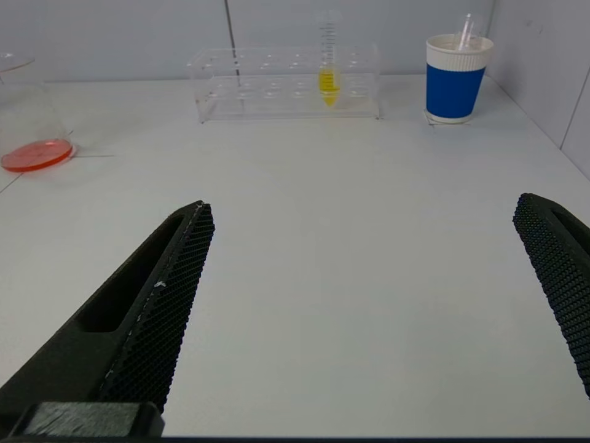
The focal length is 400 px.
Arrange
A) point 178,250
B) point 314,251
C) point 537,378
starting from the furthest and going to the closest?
point 314,251 > point 537,378 > point 178,250

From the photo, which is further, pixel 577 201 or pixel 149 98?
pixel 149 98

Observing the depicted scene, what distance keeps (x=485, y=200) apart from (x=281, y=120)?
282mm

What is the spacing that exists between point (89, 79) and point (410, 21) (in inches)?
21.17

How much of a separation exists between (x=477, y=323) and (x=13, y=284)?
341 mm

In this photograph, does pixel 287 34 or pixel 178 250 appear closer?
pixel 178 250

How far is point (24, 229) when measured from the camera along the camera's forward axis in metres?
0.38

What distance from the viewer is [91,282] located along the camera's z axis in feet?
1.04

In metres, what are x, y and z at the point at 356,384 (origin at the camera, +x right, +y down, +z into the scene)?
(0.036, 0.094, 0.229)

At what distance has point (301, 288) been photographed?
11.49 inches

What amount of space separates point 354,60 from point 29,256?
1.674 feet

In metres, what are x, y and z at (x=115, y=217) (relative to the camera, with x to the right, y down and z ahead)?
(-0.163, -0.004, 0.382)

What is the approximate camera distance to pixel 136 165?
456 mm

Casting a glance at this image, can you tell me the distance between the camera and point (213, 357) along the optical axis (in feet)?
0.83

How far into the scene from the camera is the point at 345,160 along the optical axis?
43.5 cm

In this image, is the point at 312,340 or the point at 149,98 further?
the point at 149,98

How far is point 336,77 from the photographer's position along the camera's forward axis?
1.664ft

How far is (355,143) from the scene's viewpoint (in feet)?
1.53

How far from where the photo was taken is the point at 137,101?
2.025 ft

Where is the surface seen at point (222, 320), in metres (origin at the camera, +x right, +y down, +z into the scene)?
(-0.048, 0.067, 0.276)

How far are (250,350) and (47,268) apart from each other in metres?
0.19

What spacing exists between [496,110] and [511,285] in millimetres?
330

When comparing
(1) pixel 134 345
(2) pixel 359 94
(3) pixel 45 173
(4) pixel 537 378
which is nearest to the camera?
(1) pixel 134 345
